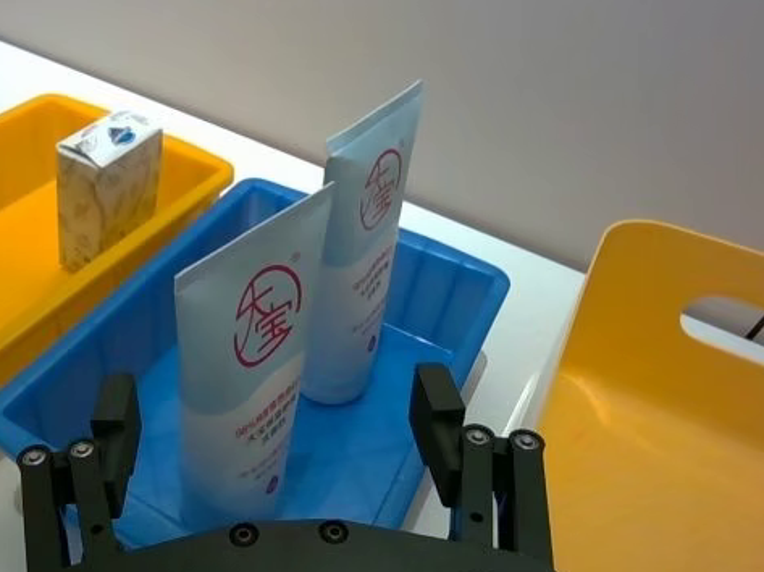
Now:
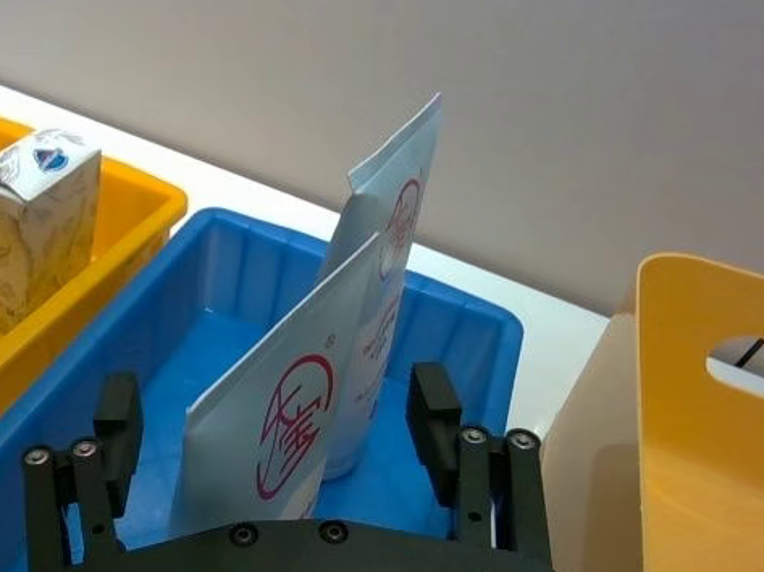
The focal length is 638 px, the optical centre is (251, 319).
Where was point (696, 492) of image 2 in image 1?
[671, 438]
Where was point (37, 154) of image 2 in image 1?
[111, 131]
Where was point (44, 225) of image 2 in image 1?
[114, 188]
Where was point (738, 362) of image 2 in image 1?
[748, 334]
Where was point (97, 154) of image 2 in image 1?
[159, 132]
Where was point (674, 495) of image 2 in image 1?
[649, 439]
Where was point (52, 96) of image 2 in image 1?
[132, 84]
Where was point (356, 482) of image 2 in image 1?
[360, 409]
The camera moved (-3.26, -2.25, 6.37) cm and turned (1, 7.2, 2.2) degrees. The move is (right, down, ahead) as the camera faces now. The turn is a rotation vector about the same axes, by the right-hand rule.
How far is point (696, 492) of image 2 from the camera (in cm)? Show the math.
In image 1: (671, 438)
Lens distortion: small
Corrected for the turn = (671, 438) rotated by (-1, -7.2, -2.2) degrees = (569, 427)
Shift in x = 569 - 696 = -127 px
Pixels from centre = 569 - 251 = 318 px
Depth = (focal length * move right - pixels from centre * move ahead) / shift = (638 * (-3.26) - 318 * 6.37) / (-127) = (-2079.88 - 2025.66) / (-127) = -4105.54 / (-127) = 32.3 cm
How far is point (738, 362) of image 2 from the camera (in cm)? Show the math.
In image 1: (748, 334)
Lens distortion: too large to triangulate
Depth by eye ≈ 42.0 cm
